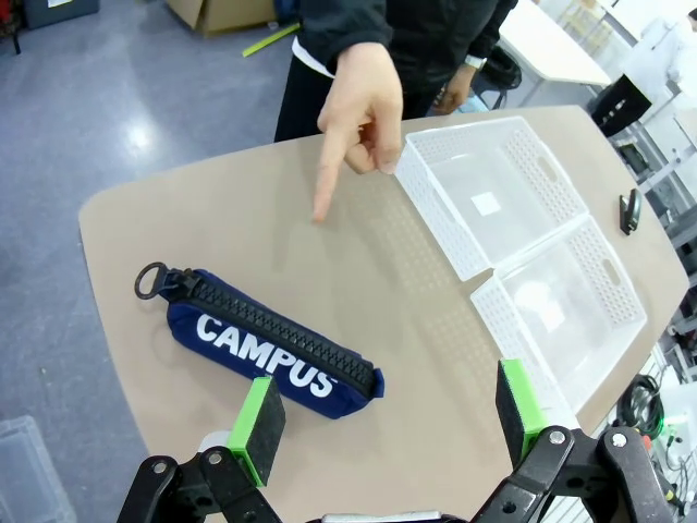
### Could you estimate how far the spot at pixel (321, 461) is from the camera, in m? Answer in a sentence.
The z-distance from the camera to the spot at pixel (321, 461) is 0.38 m.

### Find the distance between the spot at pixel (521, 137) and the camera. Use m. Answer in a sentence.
By my estimate, the spot at pixel (521, 137) is 0.65 m from the camera.

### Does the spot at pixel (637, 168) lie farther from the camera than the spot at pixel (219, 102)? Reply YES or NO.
YES

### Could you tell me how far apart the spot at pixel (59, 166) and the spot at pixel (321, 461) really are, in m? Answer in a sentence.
Going straight from the spot at pixel (59, 166) to the spot at pixel (321, 461) covers 1.68 m.

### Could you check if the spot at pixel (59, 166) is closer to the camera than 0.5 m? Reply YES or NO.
NO

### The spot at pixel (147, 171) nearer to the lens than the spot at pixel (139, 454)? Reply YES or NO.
NO

